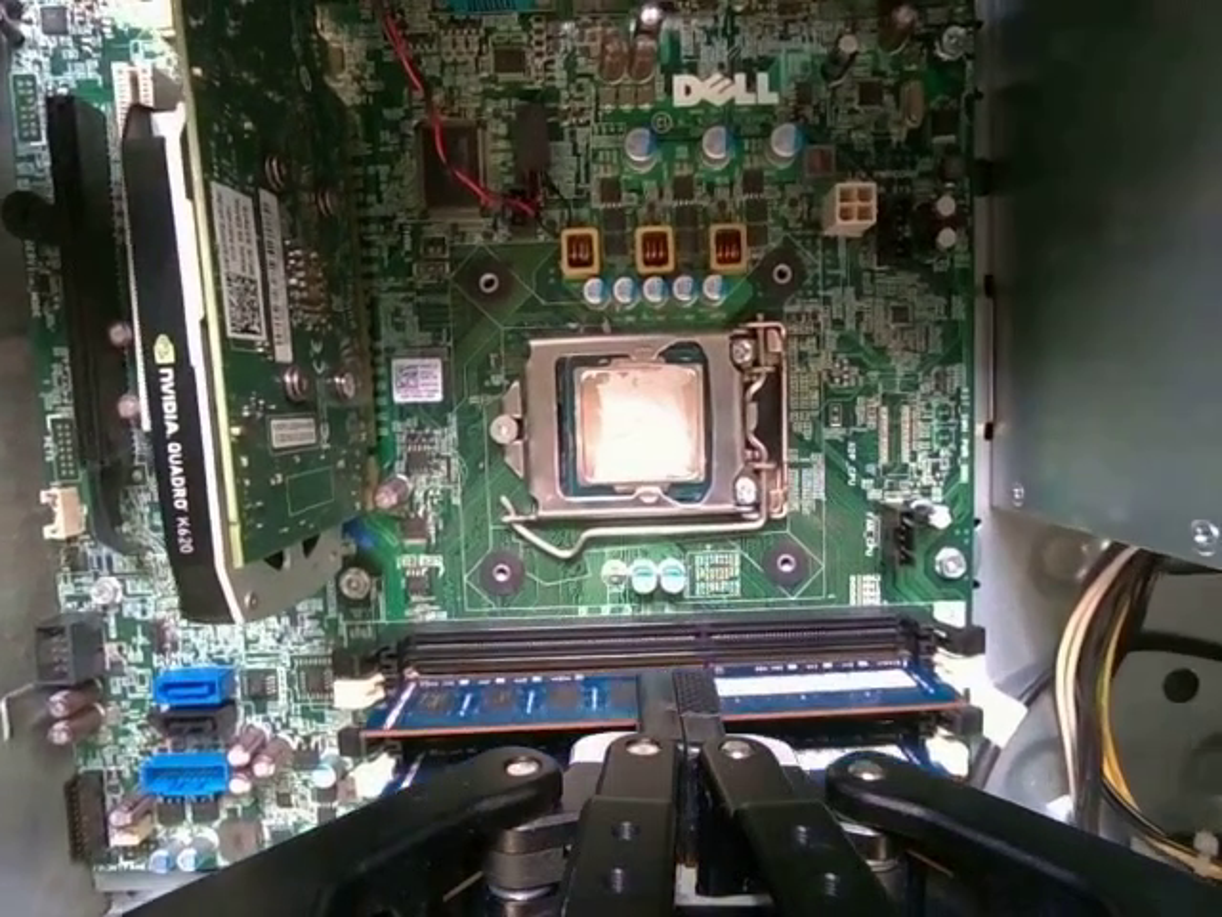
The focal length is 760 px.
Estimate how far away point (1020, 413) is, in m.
0.19
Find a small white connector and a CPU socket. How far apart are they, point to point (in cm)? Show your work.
Small white connector: pixel (850, 205), depth ≈ 18.0 cm
CPU socket: pixel (655, 430), depth ≈ 19.2 cm
Difference in the image plane ≈ 7.1 cm
Depth difference = 19.2 - 18.0 = 1.2 cm
Distance = sqrt(difference in the image plane^2 + depth difference^2) = sqrt(7.1^2 + 1.2^2) = 7.2 cm
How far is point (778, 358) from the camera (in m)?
0.19
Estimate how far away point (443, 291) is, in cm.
19.4
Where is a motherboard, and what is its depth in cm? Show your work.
Pixel: (579, 297)
Opposite edges: (45, 436), (971, 429)
Apparent size = sqrt((971 - 45)^2 + (436 - 429)^2) = 926 px
Physical size ≈ 24.4 cm
Depth = focal length * physical size / apparent size = 760 * 24.4 / 926 = 20.0 cm
